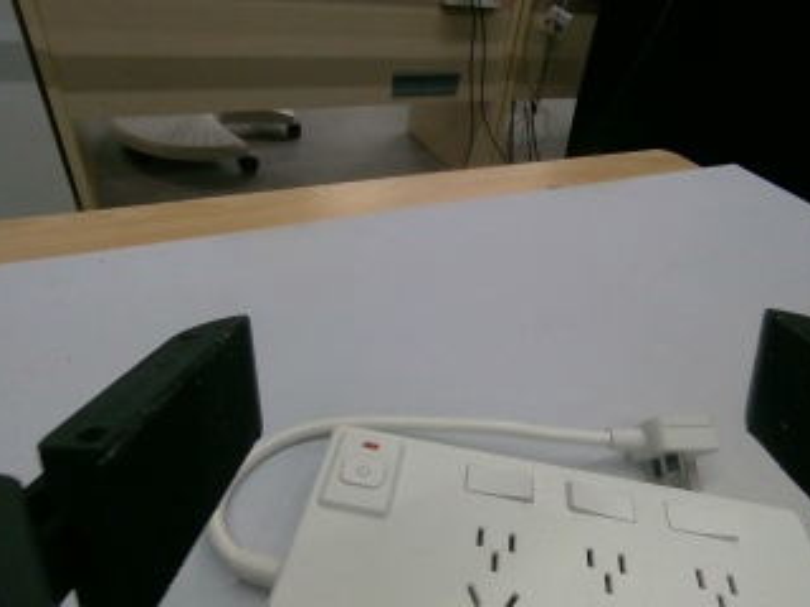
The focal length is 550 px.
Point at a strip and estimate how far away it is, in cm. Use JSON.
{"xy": [542, 532], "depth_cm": 22.0}
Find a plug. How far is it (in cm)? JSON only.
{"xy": [672, 443], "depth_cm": 25.9}
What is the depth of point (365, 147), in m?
2.097
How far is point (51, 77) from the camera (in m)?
1.177
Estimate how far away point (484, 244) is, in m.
0.442
